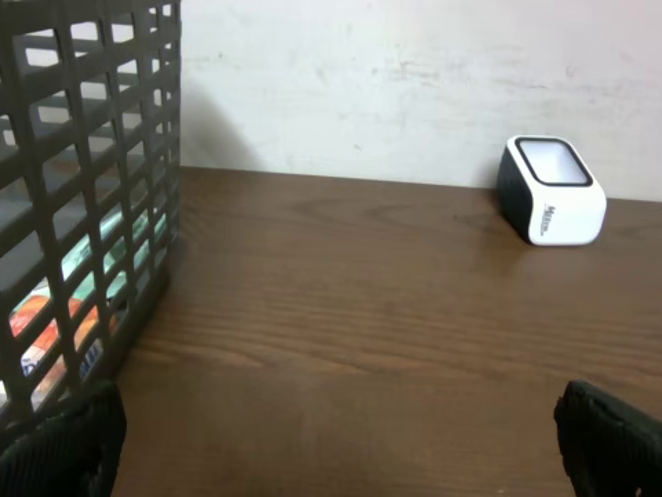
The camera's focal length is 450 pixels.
Relative to the camera, the spot at pixel (462, 189) sits at a depth of 60.7 cm.
Relative to the camera, the spot at pixel (258, 391) sits at a depth of 30.7 cm.
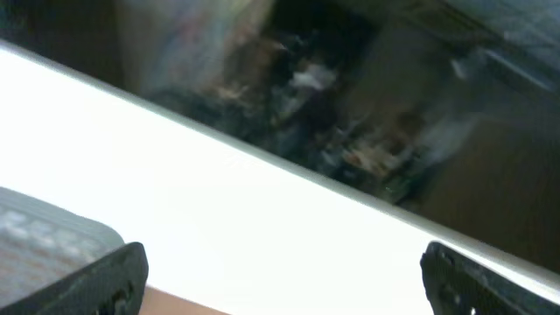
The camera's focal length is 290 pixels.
Relative to the camera, the spot at pixel (3, 52) sits at a depth of 34.8 cm.
Relative to the camera, the spot at pixel (61, 263) sits at a depth of 39.5 cm.
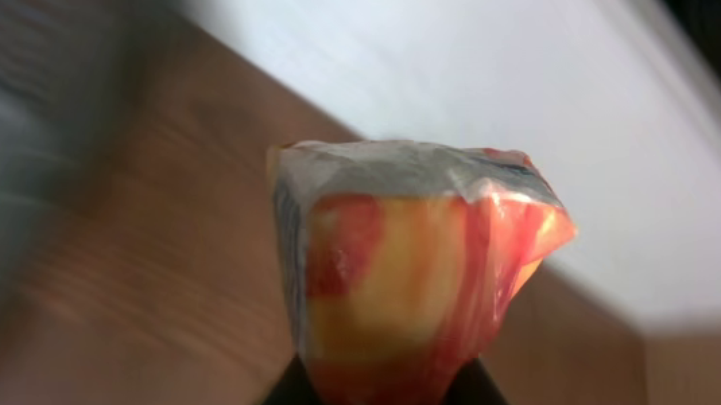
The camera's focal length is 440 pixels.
Relative to the camera, the spot at pixel (111, 292) sits at a depth of 41.4 cm.
Relative to the camera, the spot at pixel (550, 178) sits at a depth of 63.3 cm.
